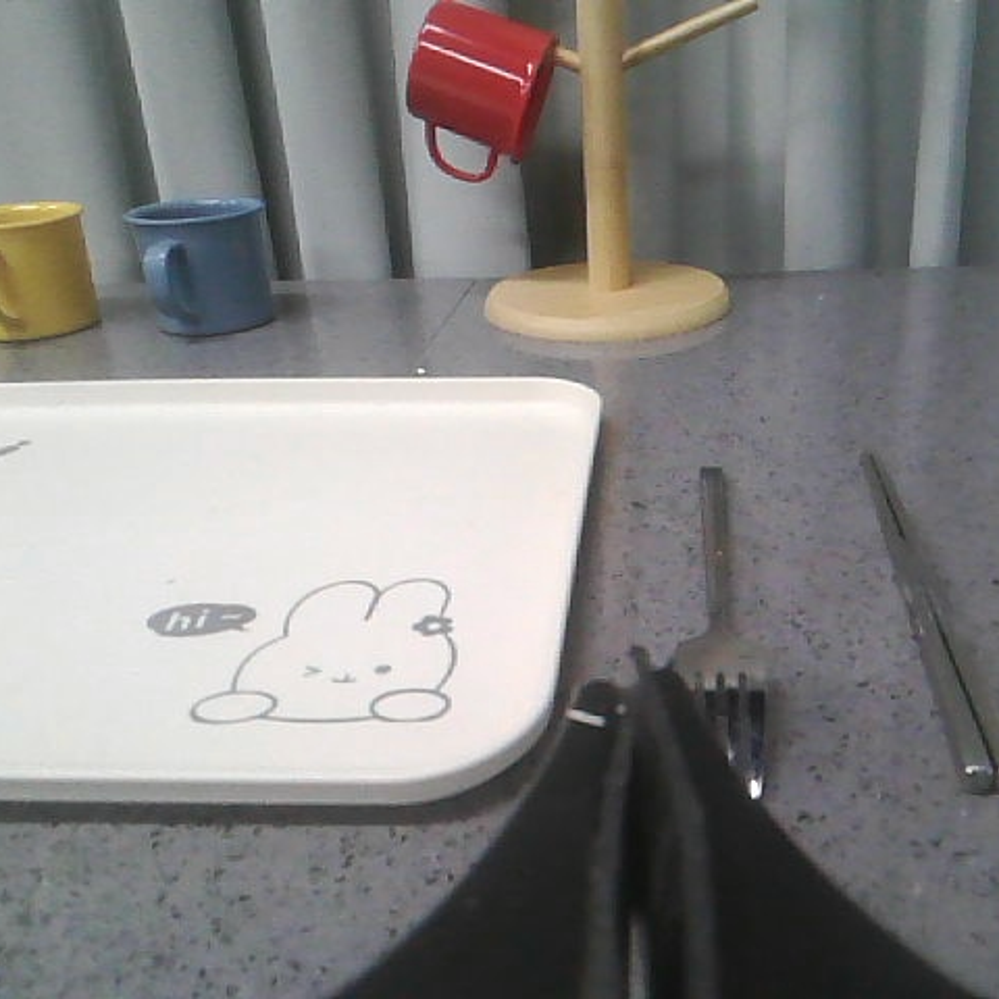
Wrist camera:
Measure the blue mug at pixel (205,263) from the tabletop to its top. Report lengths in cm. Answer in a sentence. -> It's 6.4 cm tall.
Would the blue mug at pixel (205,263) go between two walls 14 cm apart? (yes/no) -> Yes
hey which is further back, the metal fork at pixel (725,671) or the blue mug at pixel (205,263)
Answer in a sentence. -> That would be the blue mug.
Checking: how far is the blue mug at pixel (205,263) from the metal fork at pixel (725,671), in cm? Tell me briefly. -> Best guess: 43.5 cm.
